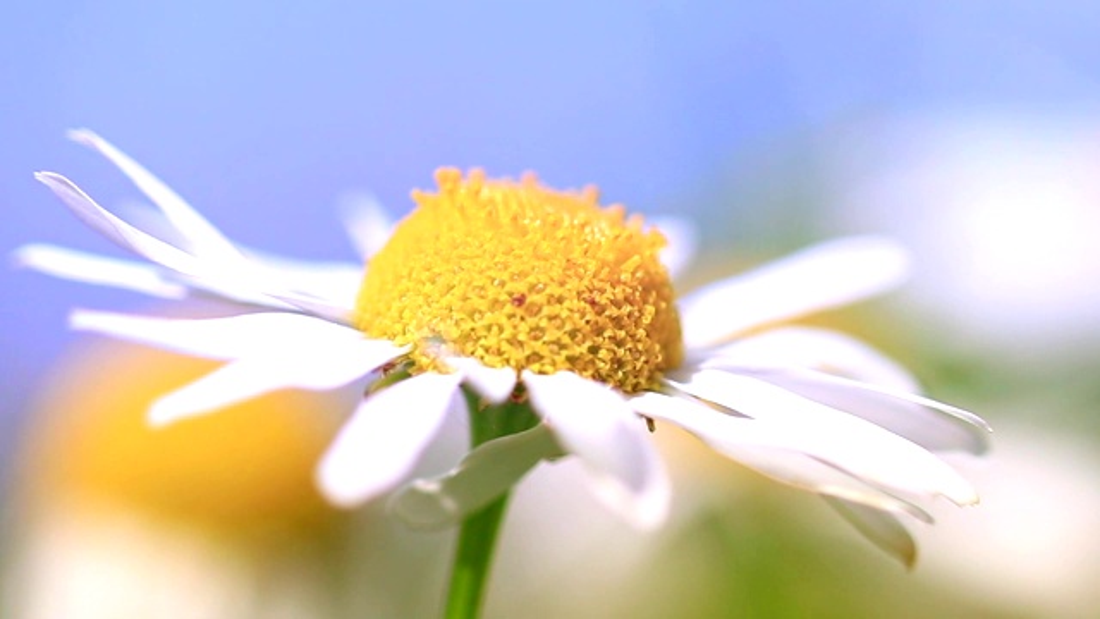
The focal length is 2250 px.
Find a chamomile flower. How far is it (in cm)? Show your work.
Position in the image: (540, 351)
Edges: (18, 255), (987, 427)
Apparent size = √((987 - 18)² + (427 - 255)²) = 984 px
Real size ≈ 2.5 cm
Distance = focal length × real size / apparent size = 2250 × 2.5 / 984 = 5.7 cm
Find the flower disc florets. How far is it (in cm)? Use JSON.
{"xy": [523, 282], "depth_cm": 5.9}
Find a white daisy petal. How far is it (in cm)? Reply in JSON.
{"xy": [236, 334], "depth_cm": 5.6}
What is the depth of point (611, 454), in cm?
4.9
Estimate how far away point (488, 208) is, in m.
0.06
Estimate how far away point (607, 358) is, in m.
0.06
